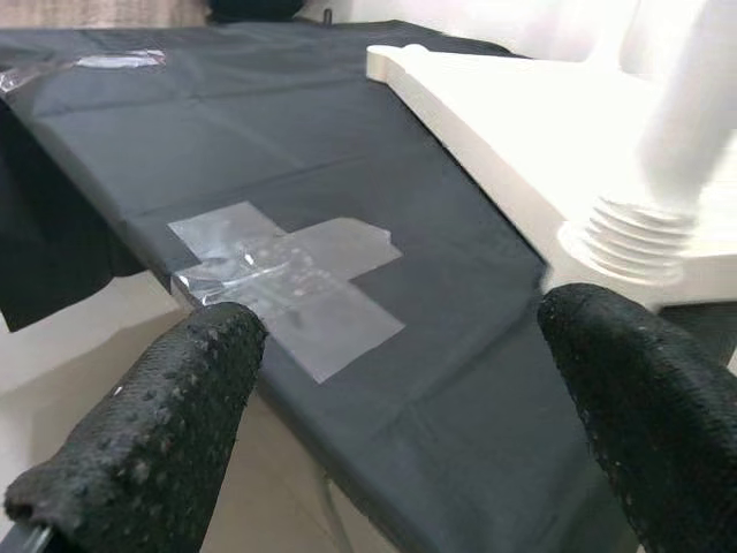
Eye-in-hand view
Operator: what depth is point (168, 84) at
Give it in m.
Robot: Around 0.510 m.
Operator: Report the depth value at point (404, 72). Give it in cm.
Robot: Around 55.3 cm.
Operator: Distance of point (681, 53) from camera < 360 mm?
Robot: Yes.
